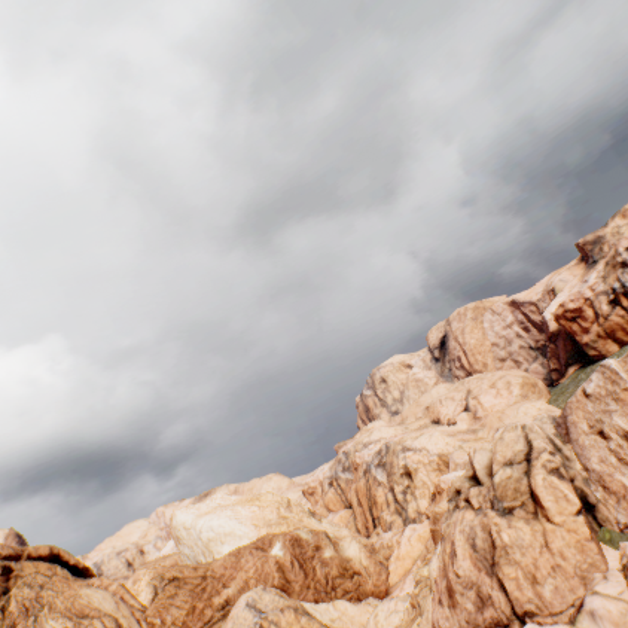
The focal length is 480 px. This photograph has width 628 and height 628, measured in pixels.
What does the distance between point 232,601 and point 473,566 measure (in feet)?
93.9

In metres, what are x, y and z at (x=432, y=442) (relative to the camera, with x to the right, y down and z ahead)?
(18.99, 20.03, 73.57)

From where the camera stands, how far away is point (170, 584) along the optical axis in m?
52.1

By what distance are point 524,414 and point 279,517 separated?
127ft

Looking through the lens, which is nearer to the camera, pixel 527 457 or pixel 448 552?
pixel 527 457

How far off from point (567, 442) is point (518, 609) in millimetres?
9320

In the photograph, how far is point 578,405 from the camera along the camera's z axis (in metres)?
26.8

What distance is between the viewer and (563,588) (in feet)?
74.9

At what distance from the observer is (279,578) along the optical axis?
1888 inches

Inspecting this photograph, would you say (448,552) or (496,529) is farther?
(448,552)

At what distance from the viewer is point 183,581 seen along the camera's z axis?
5150cm

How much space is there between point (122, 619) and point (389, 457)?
4406 centimetres

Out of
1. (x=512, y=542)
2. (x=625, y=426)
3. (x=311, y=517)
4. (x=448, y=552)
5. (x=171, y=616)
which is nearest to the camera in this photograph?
(x=625, y=426)

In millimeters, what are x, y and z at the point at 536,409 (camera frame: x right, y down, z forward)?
(34521, 14726, 70134)

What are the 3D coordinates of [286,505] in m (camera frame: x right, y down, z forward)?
(-2.94, 24.55, 63.49)

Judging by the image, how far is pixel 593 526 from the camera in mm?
24133

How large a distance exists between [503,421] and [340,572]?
3523 cm

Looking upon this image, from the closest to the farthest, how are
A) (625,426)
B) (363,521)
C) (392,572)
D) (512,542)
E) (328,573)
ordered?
(625,426)
(512,542)
(328,573)
(392,572)
(363,521)

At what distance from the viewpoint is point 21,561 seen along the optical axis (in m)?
47.5

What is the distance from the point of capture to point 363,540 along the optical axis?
64.6m

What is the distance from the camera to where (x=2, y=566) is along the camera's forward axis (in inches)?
1760

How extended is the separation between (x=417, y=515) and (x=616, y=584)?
52137 millimetres

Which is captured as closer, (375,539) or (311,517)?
(311,517)
